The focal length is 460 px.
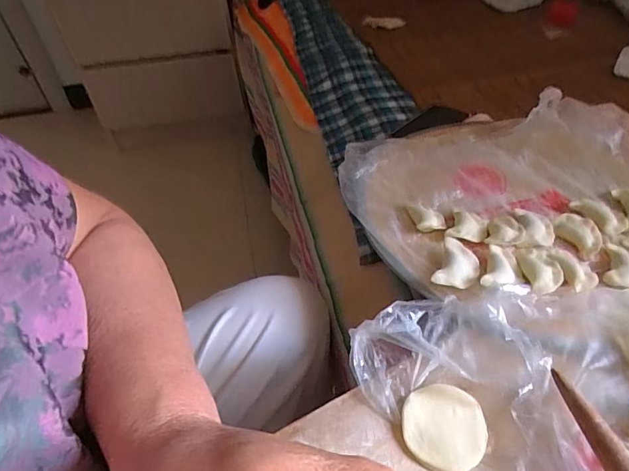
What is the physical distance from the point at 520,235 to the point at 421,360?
0.549 ft

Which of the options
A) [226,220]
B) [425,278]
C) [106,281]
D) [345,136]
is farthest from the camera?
[226,220]

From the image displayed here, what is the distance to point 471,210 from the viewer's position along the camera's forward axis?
1.488ft

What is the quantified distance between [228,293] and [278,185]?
615 mm

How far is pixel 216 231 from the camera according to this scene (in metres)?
1.878

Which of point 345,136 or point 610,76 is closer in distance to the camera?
point 345,136

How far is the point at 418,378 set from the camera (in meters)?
0.323

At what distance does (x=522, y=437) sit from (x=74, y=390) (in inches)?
10.15

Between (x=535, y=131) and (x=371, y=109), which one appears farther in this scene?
(x=371, y=109)

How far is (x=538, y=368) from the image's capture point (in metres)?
0.309

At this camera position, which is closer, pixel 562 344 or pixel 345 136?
pixel 562 344

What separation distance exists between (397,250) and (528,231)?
0.125 metres

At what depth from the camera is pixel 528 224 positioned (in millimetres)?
421

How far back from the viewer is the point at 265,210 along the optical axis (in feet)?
5.875

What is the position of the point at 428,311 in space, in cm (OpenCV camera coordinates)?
(8.8, 5.8, 34.1)

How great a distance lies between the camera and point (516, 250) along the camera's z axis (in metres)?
0.406

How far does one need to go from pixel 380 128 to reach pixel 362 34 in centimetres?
60.6

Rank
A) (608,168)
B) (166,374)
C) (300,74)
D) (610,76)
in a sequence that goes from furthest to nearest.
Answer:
(300,74) > (610,76) > (608,168) > (166,374)

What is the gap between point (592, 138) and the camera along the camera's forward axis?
0.503 m

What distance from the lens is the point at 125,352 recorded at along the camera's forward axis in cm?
20.2

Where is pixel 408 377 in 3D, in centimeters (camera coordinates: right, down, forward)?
(6.8, 10.3, 32.4)

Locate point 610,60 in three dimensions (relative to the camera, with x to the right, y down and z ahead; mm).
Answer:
(594, -351, 864)

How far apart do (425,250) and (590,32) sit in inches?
32.42
